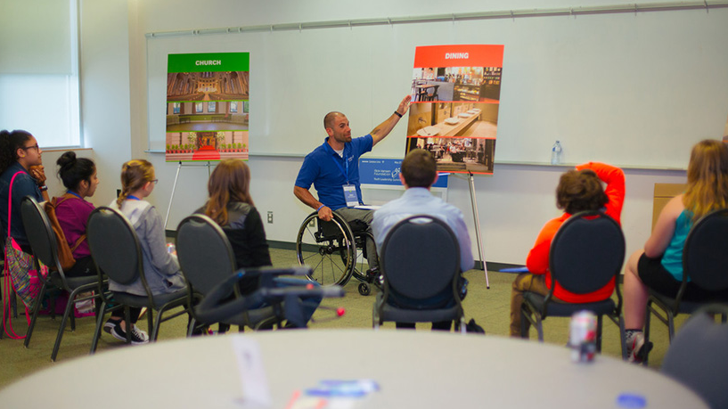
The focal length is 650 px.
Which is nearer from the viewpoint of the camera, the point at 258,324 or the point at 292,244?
the point at 258,324

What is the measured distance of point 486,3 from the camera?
19.7ft

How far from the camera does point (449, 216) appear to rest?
120 inches

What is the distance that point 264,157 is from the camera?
23.8ft

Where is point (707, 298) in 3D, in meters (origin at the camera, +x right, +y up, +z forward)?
(1.65, -0.45, 3.11)

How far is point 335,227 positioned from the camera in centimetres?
504

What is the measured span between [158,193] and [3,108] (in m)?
1.91

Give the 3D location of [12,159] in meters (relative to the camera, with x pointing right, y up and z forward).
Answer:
(-2.41, 0.31, 4.46)

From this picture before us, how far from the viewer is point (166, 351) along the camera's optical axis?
1.71 metres

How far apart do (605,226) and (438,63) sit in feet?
10.3

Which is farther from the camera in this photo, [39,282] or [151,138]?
[151,138]

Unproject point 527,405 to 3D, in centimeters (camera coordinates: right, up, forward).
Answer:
(34, -42, 136)

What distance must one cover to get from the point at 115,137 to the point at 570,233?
254 inches

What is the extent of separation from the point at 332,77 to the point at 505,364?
17.9 ft

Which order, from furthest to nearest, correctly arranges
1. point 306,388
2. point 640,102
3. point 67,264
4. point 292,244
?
point 292,244, point 640,102, point 67,264, point 306,388

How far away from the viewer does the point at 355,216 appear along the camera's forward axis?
202 inches

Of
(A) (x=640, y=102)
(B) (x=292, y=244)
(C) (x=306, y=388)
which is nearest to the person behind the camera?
(C) (x=306, y=388)

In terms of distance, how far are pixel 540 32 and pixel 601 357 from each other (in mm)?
4638

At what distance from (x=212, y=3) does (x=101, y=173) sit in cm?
253

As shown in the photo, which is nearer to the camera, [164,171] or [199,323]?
[199,323]

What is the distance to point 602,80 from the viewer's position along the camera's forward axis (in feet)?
18.4

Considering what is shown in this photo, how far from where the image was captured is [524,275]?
3318 mm

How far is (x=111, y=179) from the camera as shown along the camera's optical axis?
7982 mm
